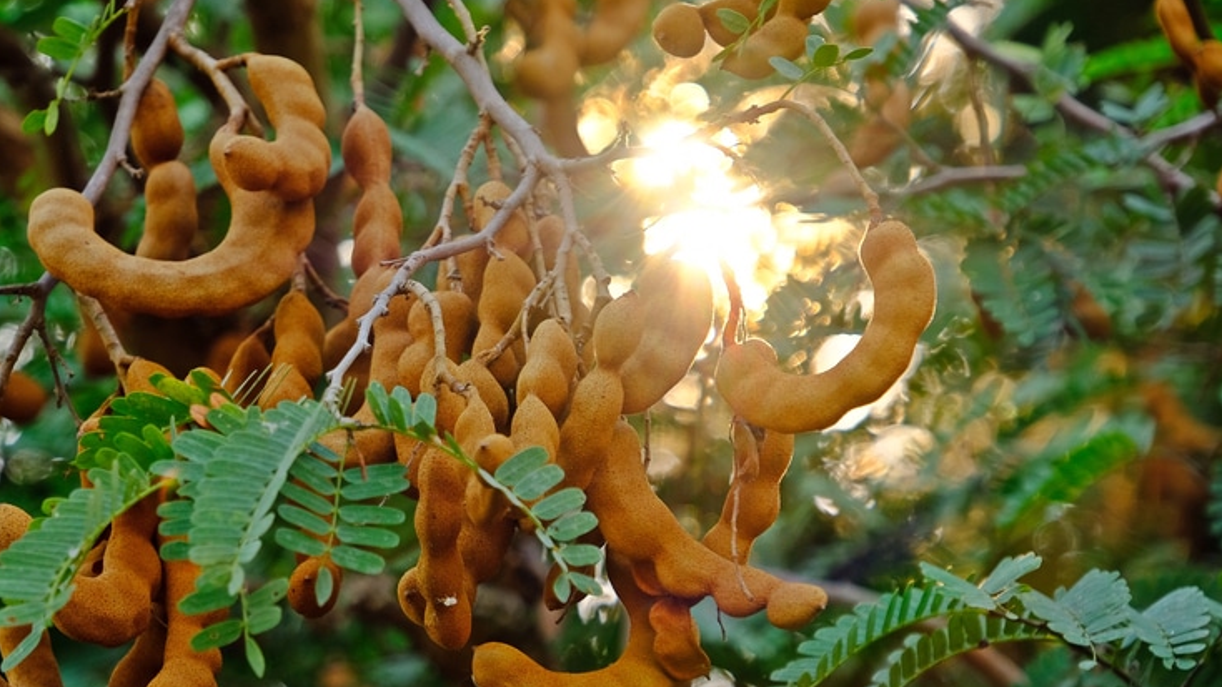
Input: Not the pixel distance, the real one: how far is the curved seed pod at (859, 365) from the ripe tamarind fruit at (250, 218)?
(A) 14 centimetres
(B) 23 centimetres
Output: (B)
